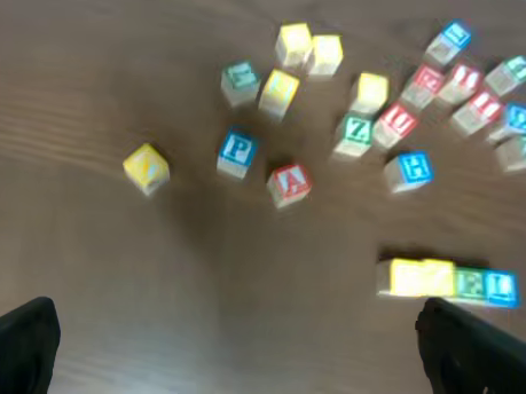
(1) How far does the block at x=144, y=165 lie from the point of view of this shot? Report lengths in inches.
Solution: roughly 13.3in
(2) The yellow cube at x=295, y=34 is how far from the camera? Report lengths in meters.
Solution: roughly 0.400m
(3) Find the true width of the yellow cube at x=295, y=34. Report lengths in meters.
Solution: roughly 0.038m
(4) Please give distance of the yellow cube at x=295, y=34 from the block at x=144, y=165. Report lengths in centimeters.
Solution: roughly 21.5cm
